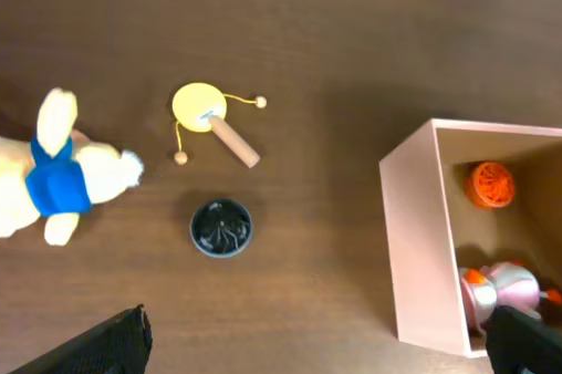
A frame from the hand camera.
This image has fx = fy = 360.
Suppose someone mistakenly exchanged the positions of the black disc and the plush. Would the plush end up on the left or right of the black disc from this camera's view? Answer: Right.
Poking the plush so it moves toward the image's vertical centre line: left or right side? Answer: Left.
